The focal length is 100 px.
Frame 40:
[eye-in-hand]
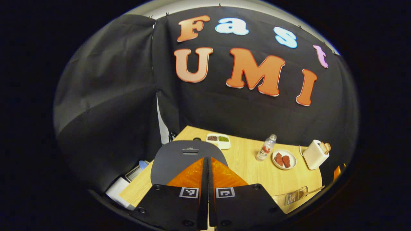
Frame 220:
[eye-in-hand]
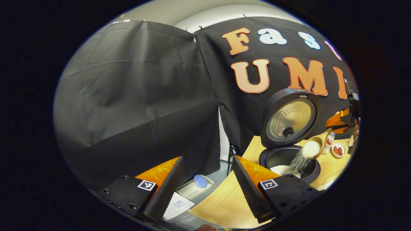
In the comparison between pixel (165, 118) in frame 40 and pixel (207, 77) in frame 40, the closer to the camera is pixel (207, 77) in frame 40.
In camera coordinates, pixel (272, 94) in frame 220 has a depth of 64.7cm.
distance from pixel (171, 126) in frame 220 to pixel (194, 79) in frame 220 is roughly 46.9cm
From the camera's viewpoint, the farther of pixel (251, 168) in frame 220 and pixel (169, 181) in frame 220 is pixel (251, 168) in frame 220.
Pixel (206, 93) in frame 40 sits 72.9cm from the camera.
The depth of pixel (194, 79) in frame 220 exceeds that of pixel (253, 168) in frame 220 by 68.4cm.
